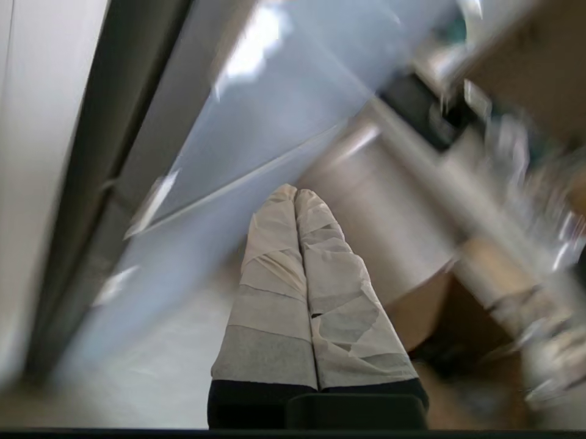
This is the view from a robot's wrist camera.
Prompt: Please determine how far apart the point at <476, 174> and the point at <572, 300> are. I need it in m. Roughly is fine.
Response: Approximately 0.33 m.

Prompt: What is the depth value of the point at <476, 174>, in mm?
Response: Approximately 973 mm.

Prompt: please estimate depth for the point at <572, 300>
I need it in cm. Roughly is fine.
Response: The depth is 86 cm.

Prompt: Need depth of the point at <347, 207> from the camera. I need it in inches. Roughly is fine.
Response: Maybe 84 in.

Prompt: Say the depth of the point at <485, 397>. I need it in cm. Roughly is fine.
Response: Roughly 132 cm.

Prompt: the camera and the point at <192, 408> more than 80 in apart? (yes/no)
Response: no

